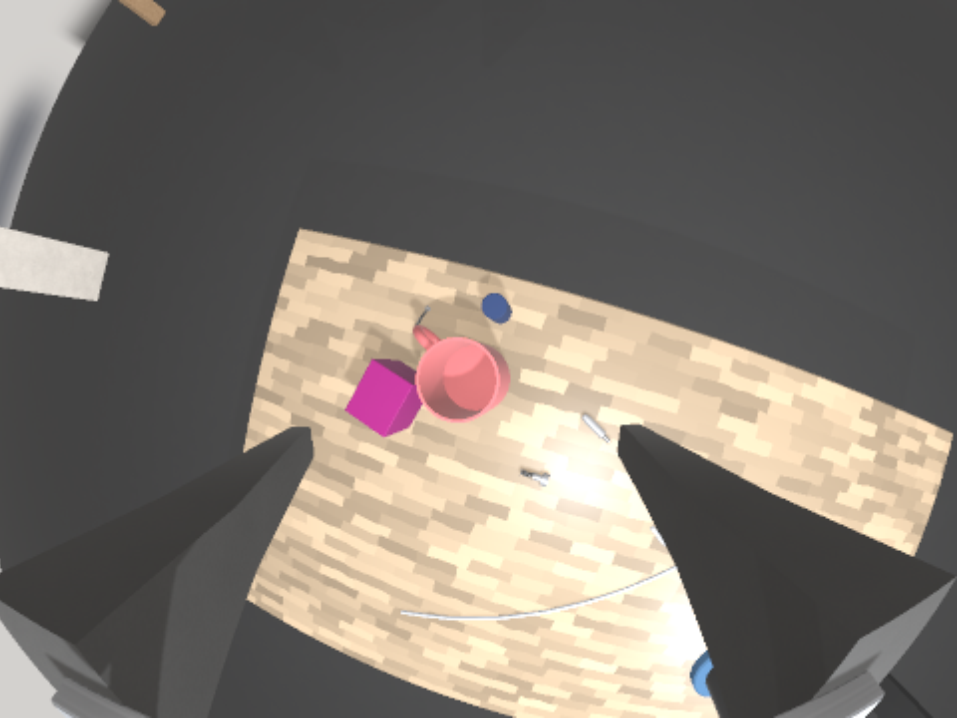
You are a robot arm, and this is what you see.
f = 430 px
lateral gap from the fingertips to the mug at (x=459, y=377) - Left: 6mm.
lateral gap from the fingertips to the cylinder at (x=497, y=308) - Right: 33mm.
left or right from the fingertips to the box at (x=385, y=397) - Left.
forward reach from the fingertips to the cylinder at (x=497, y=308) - 323mm.
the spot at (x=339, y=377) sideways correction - Left: 156mm.
